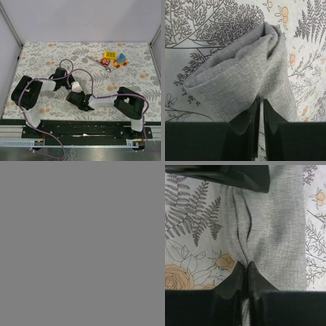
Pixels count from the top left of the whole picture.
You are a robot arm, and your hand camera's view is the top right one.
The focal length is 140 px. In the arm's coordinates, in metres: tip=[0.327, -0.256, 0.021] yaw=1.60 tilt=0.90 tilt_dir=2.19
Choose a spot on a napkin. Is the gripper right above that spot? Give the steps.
Napkin: pixel (246, 73)
Going straight down, the gripper lands at: (253, 96)
Offset right in the image ≈ -0.027 m
Offset up in the image ≈ 0.040 m
Image right, in the arm's axes = (cos(yaw), sin(yaw)) = (cos(1.60), sin(1.60)) = (-0.029, 1.000)
Image up, in the arm's axes = (-sin(yaw), cos(yaw)) = (-1.000, -0.029)
Move = offset right * image right + offset up * image up = -0.027 * (-0.029, 1.000) + 0.040 * (-1.000, -0.029) = (-0.039, -0.028) m
Goal = tip + move = (0.327, -0.256) + (-0.039, -0.028) = (0.288, -0.284) m
Distance to move = sqrt((-0.039)^2 + (-0.028)^2) = 0.048 m
Lined up (within 0.02 m)? 0.048 >= 0.02, so no
